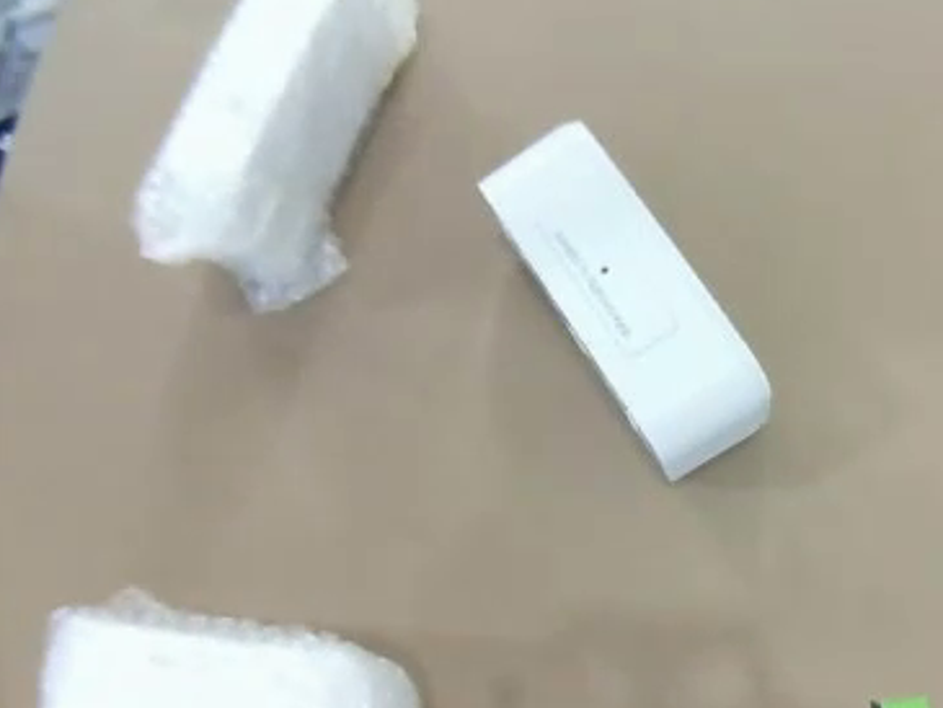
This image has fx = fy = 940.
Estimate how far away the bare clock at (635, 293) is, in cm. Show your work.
Actual size ≈ 4.9 cm
Edges: (573, 335), (687, 259)
Apparent size = √((687 - 573)² + (335 - 259)²) = 137 px
Distance from the camera = focal length × actual size / apparent size = 940 × 4.9 / 137 = 33.6 cm
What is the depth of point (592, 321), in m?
0.328
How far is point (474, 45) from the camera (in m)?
0.438
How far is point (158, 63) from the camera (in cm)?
46.2
